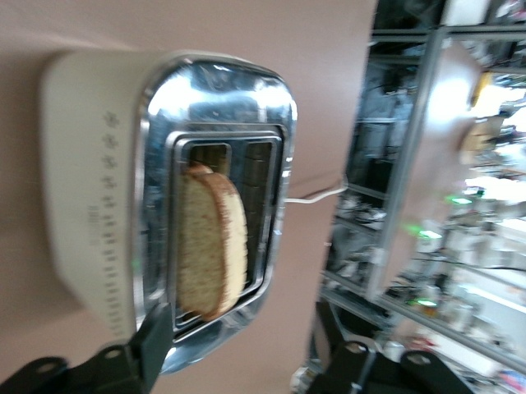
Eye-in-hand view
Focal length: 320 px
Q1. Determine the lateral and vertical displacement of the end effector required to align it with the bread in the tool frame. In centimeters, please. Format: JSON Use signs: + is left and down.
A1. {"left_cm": 2.0, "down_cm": -2.9}

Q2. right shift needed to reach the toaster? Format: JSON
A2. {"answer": false}

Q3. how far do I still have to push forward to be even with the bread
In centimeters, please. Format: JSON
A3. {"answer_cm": 3.4}

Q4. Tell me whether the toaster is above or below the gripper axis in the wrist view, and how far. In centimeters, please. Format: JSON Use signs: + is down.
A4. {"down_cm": -5.8}

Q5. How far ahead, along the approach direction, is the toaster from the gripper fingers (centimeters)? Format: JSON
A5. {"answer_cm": 7.6}

